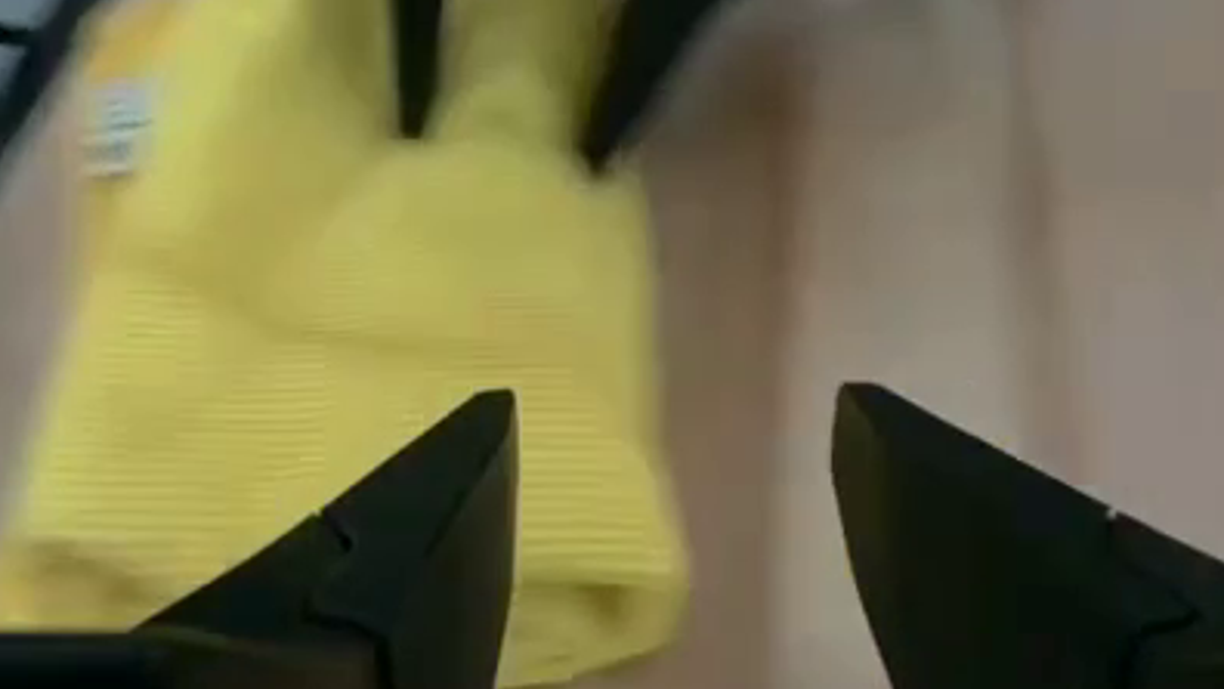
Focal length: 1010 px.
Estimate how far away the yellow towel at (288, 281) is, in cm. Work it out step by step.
Actual size ≈ 10.2 cm
Edge pixels: (87, 258), (649, 323)
Apparent size = √((649 - 87)² + (323 - 258)²) = 566 px
Depth = focal length × actual size / apparent size = 1010 × 10.2 / 566 = 18.2 cm
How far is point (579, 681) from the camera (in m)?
0.155
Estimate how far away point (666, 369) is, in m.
0.185
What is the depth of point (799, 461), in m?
0.171
